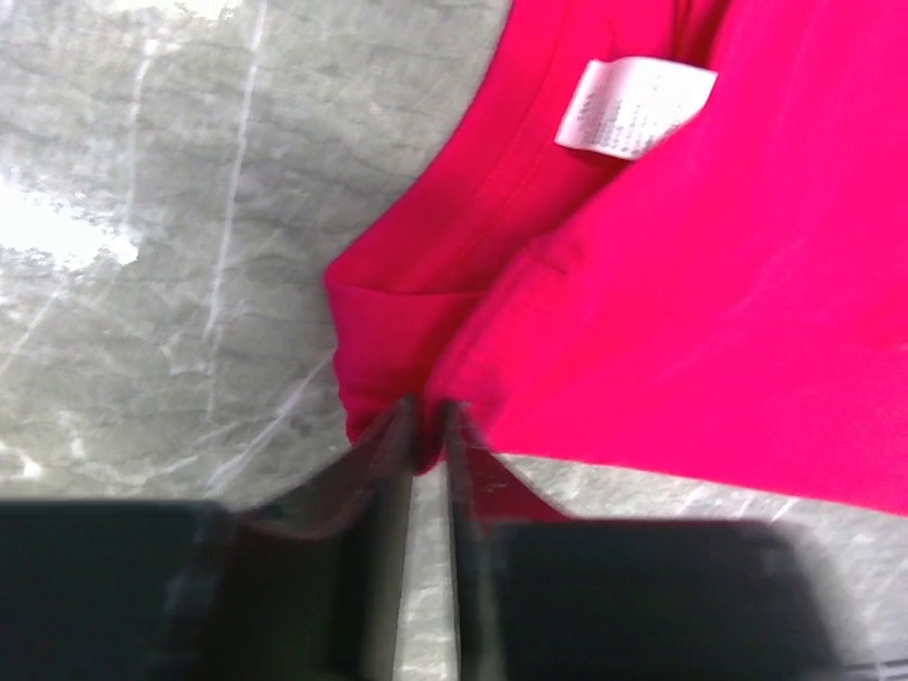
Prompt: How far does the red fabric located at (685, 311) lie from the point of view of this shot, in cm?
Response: ~21.5 cm.

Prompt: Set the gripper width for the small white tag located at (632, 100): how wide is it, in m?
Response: ~0.033 m.

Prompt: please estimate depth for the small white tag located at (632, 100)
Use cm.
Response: ~15.3 cm.

